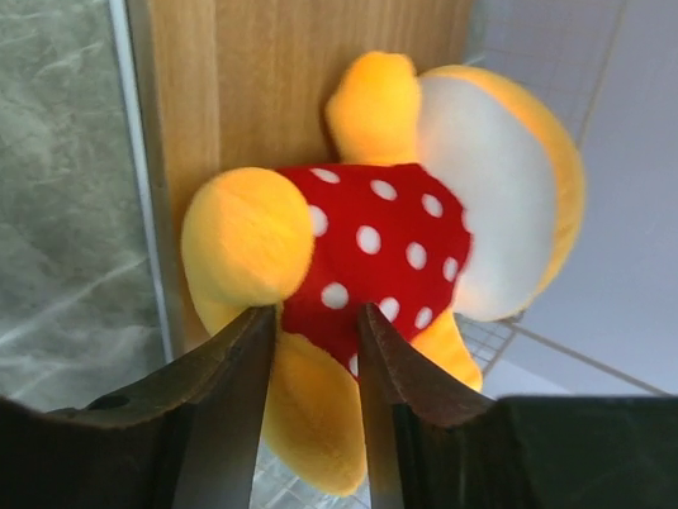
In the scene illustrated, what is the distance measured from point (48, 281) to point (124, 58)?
0.064 meters

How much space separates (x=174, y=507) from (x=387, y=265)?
105 mm

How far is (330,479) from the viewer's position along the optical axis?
0.154 meters

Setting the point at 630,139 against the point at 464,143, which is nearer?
the point at 464,143

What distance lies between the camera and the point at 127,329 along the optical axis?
16.6 cm

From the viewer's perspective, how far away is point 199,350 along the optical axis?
0.101 metres

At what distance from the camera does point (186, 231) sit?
0.143 metres

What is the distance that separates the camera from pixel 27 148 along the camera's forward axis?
11.9 centimetres

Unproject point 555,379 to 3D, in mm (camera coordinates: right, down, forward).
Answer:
(232, 133, 535)

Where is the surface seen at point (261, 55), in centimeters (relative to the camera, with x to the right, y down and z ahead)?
(-2.4, -6.1, 15.2)

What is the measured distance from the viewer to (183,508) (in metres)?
0.067

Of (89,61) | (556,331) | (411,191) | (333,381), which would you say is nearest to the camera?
(89,61)

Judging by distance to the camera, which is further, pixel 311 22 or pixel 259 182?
pixel 311 22

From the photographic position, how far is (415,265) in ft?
0.547

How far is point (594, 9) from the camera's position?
9.65 inches

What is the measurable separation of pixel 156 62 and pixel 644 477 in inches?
5.20

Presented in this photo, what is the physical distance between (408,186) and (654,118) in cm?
20.6

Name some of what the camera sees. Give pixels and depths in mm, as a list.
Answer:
- shelf (283, 62): 160 mm
